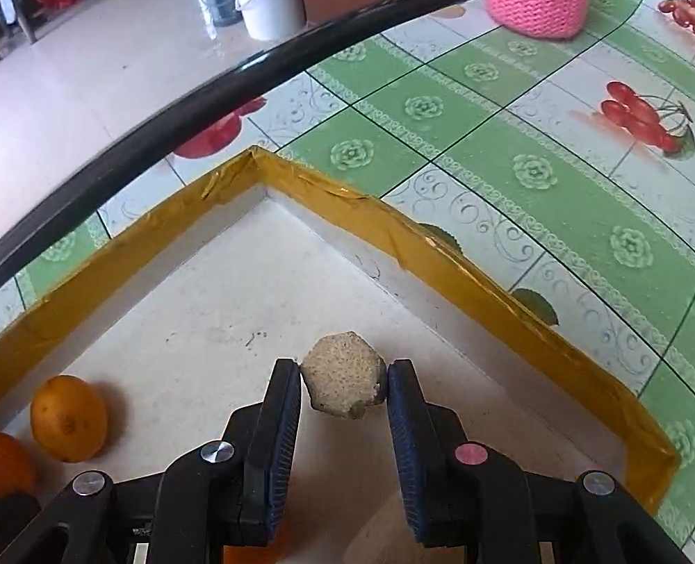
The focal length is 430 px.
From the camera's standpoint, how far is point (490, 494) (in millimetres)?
65

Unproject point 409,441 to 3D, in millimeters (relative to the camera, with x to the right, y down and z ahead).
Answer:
(13, 33, 84)

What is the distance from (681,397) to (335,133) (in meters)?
0.201

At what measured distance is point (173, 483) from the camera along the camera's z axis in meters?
0.066

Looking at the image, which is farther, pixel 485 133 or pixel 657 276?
pixel 485 133

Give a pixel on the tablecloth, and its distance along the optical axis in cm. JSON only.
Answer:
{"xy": [550, 131], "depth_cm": 19.6}

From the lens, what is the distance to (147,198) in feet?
0.640

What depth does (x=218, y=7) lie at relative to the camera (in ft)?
5.257

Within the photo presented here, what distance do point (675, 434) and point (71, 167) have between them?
1.801 meters

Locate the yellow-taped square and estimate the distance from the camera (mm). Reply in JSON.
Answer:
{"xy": [411, 228], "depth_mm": 120}

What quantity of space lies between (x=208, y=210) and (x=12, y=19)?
3.635m

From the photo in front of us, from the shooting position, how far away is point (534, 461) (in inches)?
4.87

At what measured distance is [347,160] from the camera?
0.645ft

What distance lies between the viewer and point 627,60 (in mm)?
229

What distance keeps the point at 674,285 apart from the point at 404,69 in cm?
18.7

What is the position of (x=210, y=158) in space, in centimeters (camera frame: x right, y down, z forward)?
(-7.0, -6.2, 20.4)

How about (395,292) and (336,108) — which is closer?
(395,292)

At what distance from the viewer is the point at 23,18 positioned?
206.4 centimetres
